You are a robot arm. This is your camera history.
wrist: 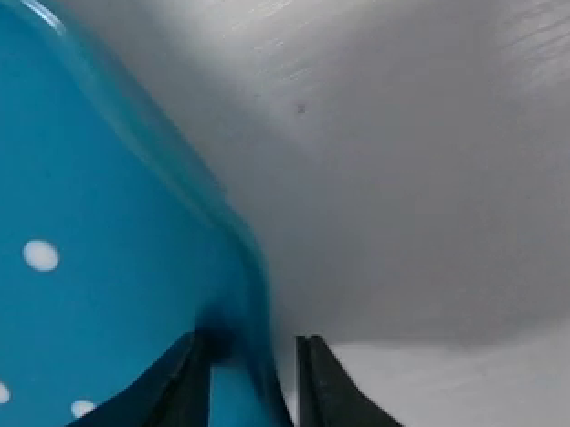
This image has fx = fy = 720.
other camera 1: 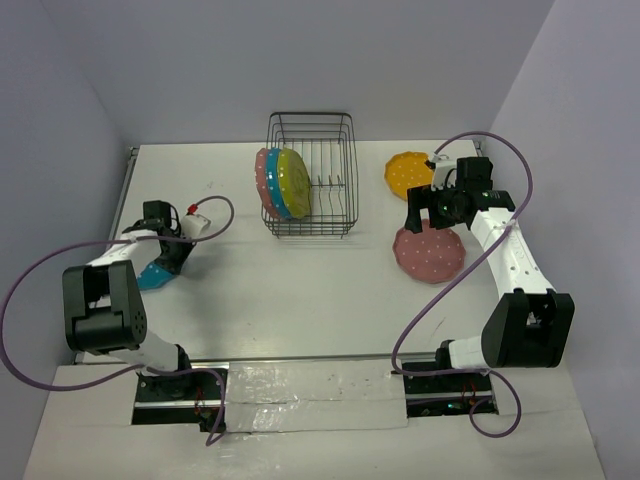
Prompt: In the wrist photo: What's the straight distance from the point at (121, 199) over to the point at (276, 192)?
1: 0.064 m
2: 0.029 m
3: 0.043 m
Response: 2

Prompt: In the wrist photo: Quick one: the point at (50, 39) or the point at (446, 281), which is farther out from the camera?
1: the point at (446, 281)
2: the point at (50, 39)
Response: 1

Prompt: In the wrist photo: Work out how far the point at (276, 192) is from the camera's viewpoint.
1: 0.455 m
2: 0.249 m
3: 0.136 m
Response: 3

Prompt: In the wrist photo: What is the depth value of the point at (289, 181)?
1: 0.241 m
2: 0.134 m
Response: 2

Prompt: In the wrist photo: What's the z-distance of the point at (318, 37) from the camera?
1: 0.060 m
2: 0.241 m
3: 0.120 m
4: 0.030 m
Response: 3

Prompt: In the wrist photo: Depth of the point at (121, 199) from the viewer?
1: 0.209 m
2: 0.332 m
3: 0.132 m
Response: 3

